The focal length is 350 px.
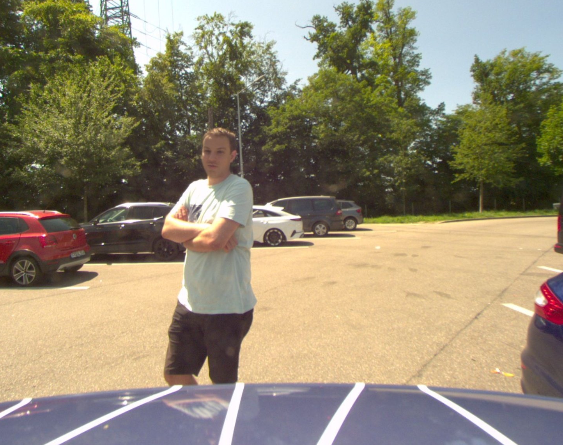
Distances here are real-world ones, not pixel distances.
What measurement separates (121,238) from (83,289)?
98.1 inches

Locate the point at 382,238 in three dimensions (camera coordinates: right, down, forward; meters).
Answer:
(4.02, 0.64, 15.11)

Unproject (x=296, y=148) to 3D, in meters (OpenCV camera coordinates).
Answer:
(1.00, -5.48, 26.09)

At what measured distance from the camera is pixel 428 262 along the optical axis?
9541mm

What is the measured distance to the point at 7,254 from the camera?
6.28 meters

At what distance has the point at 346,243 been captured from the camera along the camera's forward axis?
13.5 meters

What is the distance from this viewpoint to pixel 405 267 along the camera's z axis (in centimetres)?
881

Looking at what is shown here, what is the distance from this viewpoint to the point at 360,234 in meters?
16.8

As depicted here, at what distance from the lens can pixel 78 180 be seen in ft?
50.9

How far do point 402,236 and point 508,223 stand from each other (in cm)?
973

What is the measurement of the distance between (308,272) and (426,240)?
7.58 meters

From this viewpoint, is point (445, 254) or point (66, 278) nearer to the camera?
point (66, 278)

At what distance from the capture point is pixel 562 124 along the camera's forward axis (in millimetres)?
27342

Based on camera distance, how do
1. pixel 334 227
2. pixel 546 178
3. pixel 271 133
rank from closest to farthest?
1. pixel 334 227
2. pixel 271 133
3. pixel 546 178

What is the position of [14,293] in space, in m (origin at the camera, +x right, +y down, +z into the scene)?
(-5.17, 1.37, 6.37)

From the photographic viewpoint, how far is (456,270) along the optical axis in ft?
27.9

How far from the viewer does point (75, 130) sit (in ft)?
49.3

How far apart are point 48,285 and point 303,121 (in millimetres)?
25046

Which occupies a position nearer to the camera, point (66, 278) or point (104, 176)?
point (66, 278)

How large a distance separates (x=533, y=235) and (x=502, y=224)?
5.70 m

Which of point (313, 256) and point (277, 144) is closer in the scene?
point (313, 256)

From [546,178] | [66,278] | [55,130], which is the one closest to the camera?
[66,278]

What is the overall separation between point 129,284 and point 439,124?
37035mm
